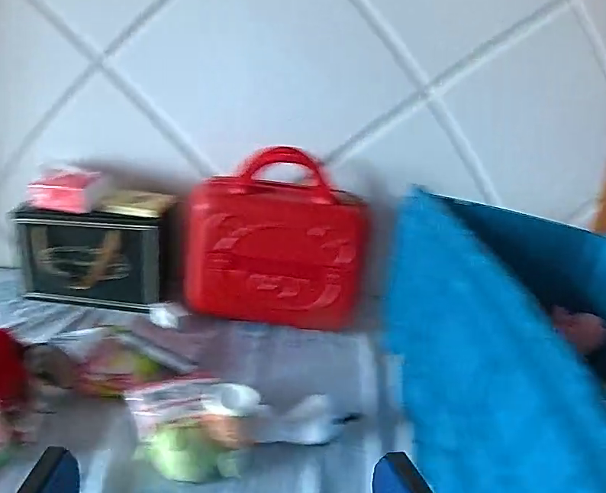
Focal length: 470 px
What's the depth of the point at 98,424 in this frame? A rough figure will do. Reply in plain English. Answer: The estimated depth of the point at 98,424 from the camera is 21 inches.
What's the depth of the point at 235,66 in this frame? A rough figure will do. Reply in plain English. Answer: The estimated depth of the point at 235,66 from the camera is 31 inches.
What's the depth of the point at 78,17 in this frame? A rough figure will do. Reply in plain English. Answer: The estimated depth of the point at 78,17 from the camera is 28 inches.
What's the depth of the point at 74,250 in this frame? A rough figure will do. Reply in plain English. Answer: The estimated depth of the point at 74,250 from the camera is 29 inches.
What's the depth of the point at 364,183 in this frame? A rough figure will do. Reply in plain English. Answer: The estimated depth of the point at 364,183 from the camera is 35 inches.
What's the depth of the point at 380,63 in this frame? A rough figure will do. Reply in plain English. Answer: The estimated depth of the point at 380,63 from the camera is 32 inches.
